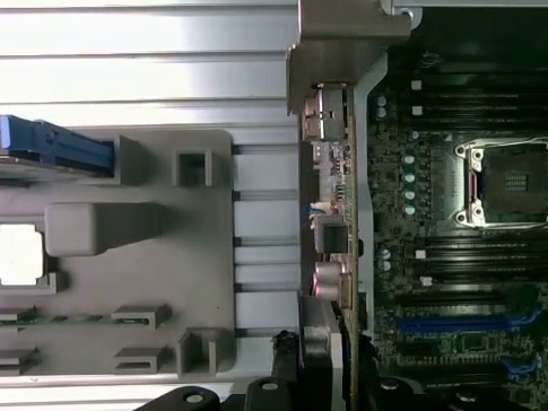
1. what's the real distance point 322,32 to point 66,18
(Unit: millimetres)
370 mm
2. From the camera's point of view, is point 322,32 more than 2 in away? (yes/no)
yes
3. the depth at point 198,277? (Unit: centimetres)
38 cm
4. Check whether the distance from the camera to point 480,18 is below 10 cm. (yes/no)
no
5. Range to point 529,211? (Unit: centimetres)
36 cm
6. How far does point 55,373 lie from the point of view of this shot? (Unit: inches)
15 in
